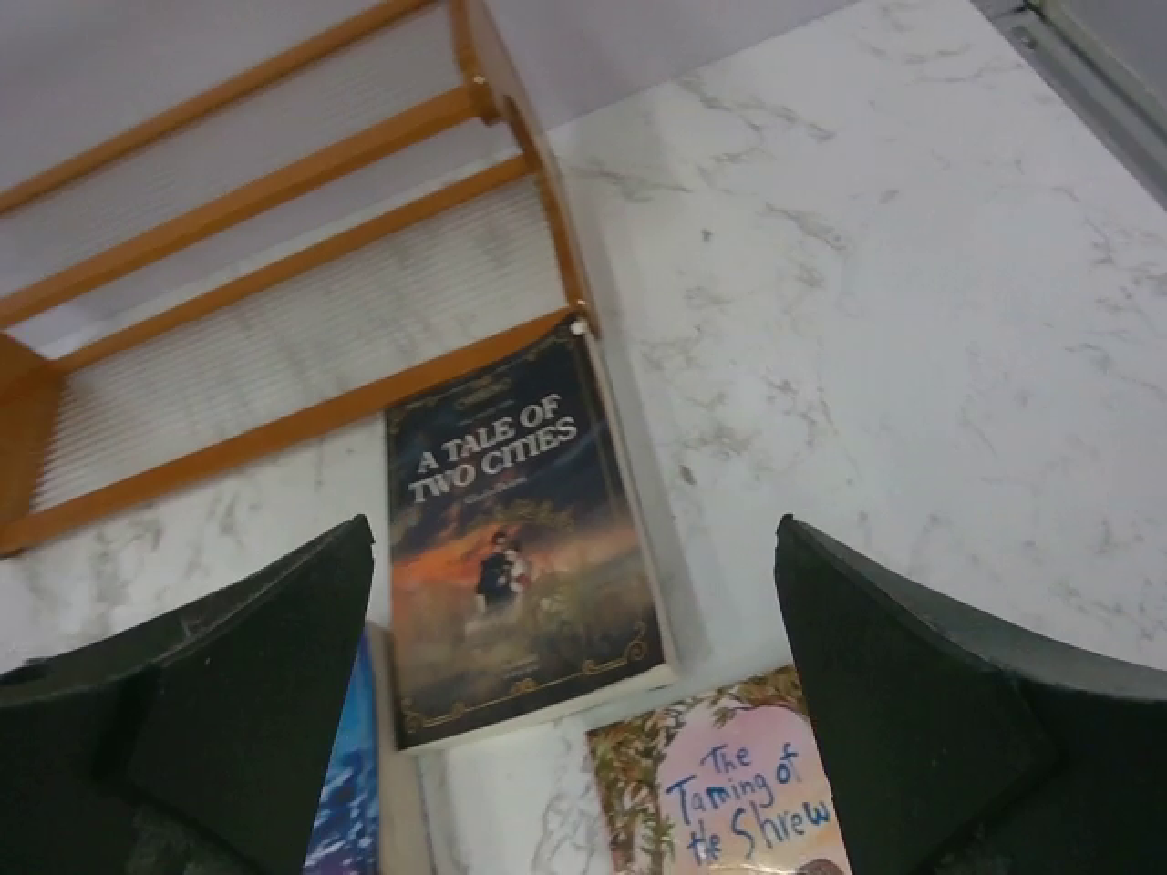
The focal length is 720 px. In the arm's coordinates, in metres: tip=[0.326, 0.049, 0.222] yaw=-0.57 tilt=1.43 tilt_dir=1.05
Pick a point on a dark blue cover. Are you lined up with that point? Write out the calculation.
Dark blue cover: pixel (341, 848)
Where the gripper would land if lowered straight down: (728, 715)
Offset right in the picture: about -0.174 m
Offset up in the picture: about -0.049 m
Picture right, in the arm's axes = (cos(yaw), sin(yaw)) = (cos(-0.57), sin(-0.57)) = (0.842, -0.540)
Picture up, in the arm's axes = (-sin(yaw), cos(yaw)) = (0.540, 0.842)
Move = offset right * picture right + offset up * picture up = -0.174 * (0.842, -0.540) + (-0.049) * (0.540, 0.842) = (-0.173, 0.053) m
Goal = tip + move = (0.326, 0.049) + (-0.173, 0.053) = (0.153, 0.102) m
Distance to move = sqrt((-0.173)^2 + 0.053^2) = 0.181 m
Lined up (within 0.02 m)? 0.181 >= 0.02, so no
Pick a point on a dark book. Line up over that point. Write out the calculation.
Dark book: pixel (524, 591)
Where the gripper would land if lowered straight down: (728, 715)
Offset right in the picture: about -0.091 m
Offset up in the picture: about 0.063 m
Picture right, in the arm's axes = (cos(yaw), sin(yaw)) = (cos(-0.57), sin(-0.57)) = (0.842, -0.540)
Picture up, in the arm's axes = (-sin(yaw), cos(yaw)) = (0.540, 0.842)
Move = offset right * picture right + offset up * picture up = -0.091 * (0.842, -0.540) + 0.063 * (0.540, 0.842) = (-0.043, 0.102) m
Goal = tip + move = (0.326, 0.049) + (-0.043, 0.102) = (0.283, 0.151) m
Distance to move = sqrt((-0.043)^2 + 0.102^2) = 0.111 m
Lined up to begin with (within 0.02 m)? 0.111 >= 0.02, so no
